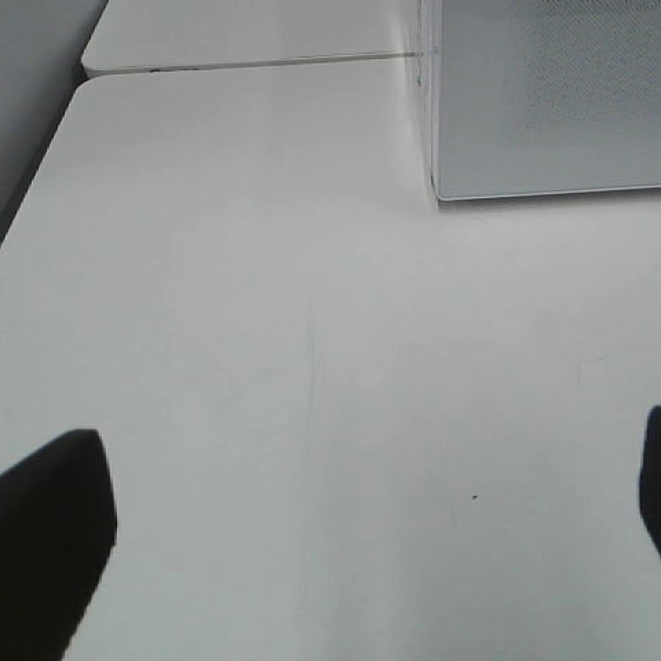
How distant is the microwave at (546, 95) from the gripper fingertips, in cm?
approx. 38.7 cm
